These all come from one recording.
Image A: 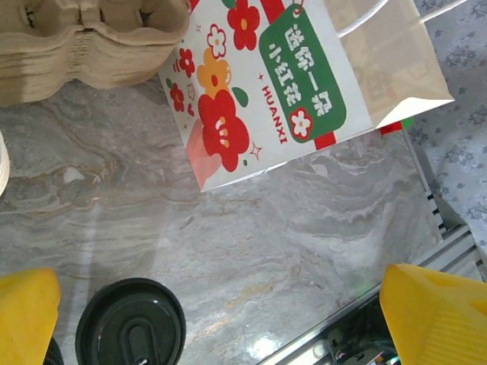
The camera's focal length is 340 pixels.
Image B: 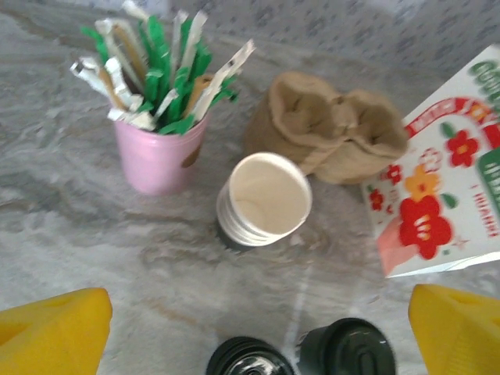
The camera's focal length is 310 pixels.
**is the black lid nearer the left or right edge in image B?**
right

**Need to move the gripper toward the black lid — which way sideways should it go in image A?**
left

